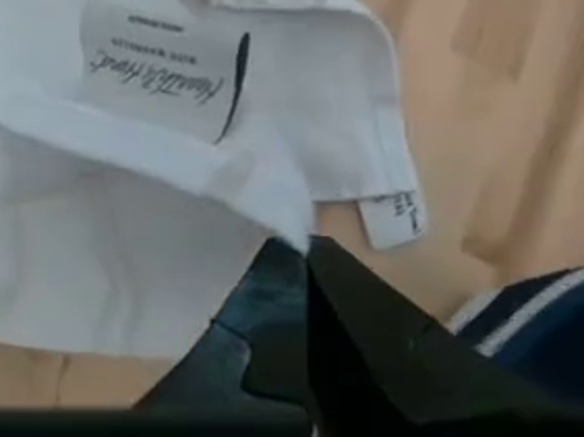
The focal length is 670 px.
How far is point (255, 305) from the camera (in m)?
0.077
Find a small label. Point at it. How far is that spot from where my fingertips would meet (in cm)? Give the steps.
Where the fingertips would meet: pixel (300, 270), depth: about 10.9 cm
Small label: pixel (392, 212), depth: about 36.5 cm
Ahead = object depth - fingertip depth = 36.5 - 10.9 = 25.6 cm
Right of the fingertips: about 7.5 cm
Down from the fingertips: about 1.2 cm
Distance = sqrt(ahead^2 + right^2 + down^2) = sqrt(25.6^2 + 7.5^2 + 1.2^2) = 26.7 cm
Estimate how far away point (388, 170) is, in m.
0.365
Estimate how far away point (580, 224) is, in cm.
37.8
